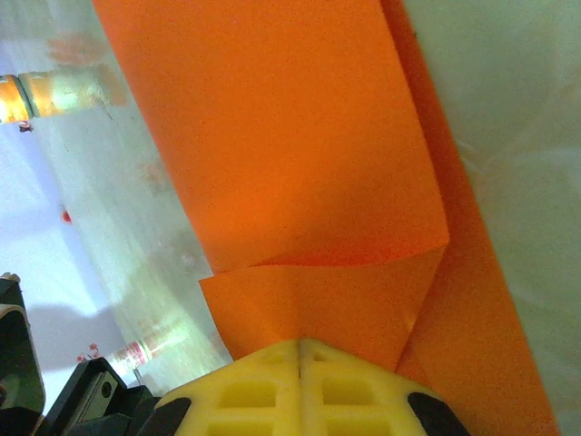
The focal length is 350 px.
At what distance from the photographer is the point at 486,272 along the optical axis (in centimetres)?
4.9

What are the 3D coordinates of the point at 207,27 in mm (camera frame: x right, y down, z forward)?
(-19, -43, 78)

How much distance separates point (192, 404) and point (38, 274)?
709 millimetres

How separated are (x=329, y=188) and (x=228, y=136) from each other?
1.37 inches

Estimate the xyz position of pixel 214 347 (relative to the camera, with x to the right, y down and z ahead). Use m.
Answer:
(-0.038, 0.063, 0.171)

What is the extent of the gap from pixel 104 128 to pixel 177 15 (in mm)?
121

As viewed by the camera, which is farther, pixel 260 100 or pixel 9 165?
pixel 9 165

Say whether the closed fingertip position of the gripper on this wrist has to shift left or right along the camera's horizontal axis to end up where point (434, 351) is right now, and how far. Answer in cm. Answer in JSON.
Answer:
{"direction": "right", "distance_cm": 2.3}

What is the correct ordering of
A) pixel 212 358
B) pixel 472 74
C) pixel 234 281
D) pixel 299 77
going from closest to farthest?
pixel 472 74 → pixel 299 77 → pixel 234 281 → pixel 212 358

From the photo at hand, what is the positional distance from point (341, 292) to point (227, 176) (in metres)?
0.044

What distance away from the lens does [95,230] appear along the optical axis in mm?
363

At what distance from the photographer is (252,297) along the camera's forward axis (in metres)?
0.105

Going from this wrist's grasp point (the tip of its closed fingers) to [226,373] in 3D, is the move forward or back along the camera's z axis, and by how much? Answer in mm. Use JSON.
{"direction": "back", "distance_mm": 21}

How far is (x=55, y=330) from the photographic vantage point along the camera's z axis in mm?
631

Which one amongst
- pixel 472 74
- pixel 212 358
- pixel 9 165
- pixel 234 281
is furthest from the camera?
pixel 9 165

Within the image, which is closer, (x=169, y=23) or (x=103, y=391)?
(x=169, y=23)

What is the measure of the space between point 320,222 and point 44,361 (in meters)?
0.749

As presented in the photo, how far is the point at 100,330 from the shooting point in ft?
2.200

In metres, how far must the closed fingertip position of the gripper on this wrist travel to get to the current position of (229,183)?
0.050

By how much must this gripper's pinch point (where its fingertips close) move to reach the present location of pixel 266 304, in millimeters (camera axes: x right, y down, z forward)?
(-9, -12, 8)

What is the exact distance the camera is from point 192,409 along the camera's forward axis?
0.198 ft

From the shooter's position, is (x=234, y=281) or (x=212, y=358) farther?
(x=212, y=358)

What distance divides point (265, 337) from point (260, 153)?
0.191ft

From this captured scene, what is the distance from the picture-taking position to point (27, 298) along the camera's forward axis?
61.0 cm

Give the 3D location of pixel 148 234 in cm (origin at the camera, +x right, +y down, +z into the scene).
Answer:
(-7.9, 0.9, 19.3)

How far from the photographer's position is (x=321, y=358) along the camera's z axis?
80 mm

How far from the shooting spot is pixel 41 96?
1.067 feet
